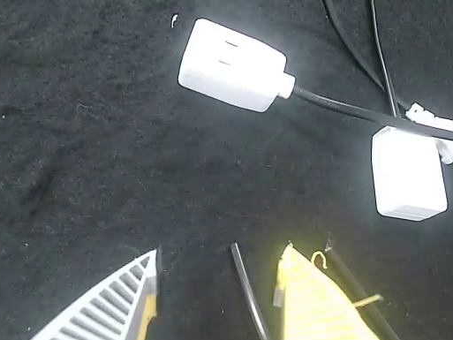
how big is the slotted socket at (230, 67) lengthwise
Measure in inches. Somewhere around 2.2 inches.
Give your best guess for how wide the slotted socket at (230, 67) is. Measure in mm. Something like 34 millimetres.
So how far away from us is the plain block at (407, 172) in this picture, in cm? 20.3 centimetres.
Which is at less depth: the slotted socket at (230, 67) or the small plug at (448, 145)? The slotted socket is nearer the lens.
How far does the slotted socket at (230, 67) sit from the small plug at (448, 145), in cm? Best guess: 13.2 centimetres.
